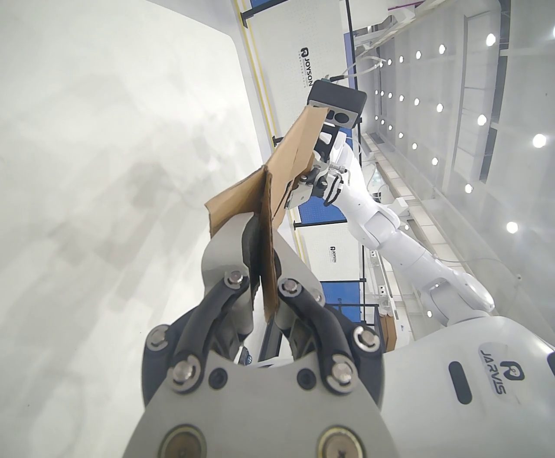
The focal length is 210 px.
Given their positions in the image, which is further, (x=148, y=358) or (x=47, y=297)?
(x=47, y=297)

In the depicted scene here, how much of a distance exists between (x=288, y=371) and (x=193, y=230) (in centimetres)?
29.1

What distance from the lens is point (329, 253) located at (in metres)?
3.778

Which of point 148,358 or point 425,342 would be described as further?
point 425,342

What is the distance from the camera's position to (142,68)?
0.240 m

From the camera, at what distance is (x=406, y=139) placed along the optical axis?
5.709 m

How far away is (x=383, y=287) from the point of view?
4875 millimetres

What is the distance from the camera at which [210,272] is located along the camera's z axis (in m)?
0.099

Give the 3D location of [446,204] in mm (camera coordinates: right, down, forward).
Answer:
(4159, -638, 4549)

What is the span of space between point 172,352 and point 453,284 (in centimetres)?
65.0

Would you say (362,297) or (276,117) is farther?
(362,297)

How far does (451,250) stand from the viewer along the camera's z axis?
4518 millimetres

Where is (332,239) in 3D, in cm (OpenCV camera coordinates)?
(119.2, 12.0, 364.6)

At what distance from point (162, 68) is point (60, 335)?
0.330 metres

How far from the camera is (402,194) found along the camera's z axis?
18.333 ft

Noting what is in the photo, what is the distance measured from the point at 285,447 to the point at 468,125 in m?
5.748

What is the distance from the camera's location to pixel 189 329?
0.230ft

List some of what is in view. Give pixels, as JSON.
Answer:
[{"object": "cardboard", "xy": [277, 174]}]
